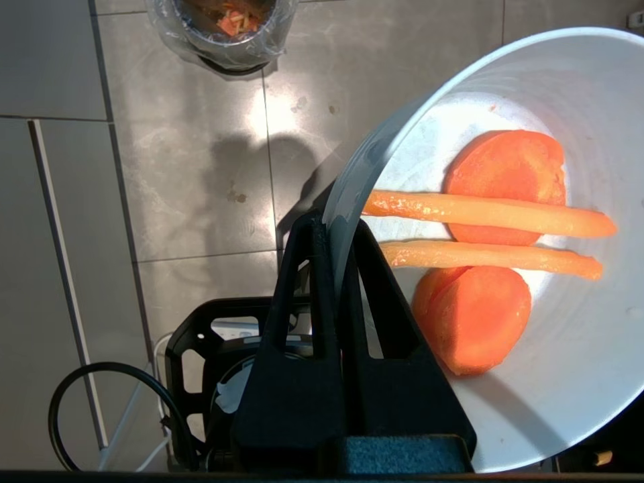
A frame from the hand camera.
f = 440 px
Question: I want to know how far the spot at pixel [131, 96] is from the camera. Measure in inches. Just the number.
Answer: 39.9

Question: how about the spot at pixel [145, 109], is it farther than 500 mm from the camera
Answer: yes

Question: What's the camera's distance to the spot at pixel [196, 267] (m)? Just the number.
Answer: 1.146

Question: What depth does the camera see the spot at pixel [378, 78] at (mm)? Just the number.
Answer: 1084

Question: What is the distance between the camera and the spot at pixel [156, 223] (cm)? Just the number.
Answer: 110.1

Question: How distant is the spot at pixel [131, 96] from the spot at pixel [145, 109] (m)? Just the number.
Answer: 0.041

